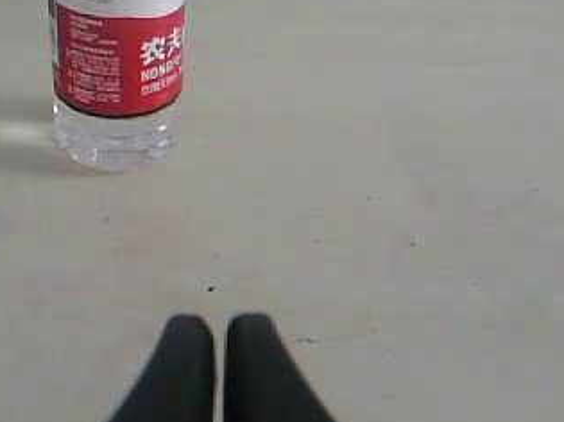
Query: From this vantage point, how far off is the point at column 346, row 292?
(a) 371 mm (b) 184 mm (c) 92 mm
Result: (a)
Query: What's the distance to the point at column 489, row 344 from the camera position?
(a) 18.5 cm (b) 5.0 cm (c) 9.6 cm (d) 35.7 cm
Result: (d)
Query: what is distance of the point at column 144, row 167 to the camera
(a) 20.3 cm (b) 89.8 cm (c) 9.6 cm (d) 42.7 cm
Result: (d)
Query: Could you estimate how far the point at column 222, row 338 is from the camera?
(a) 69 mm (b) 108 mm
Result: (b)
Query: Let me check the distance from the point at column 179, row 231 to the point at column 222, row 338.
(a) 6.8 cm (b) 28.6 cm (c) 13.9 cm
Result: (b)
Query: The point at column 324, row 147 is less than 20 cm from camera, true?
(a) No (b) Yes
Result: (a)
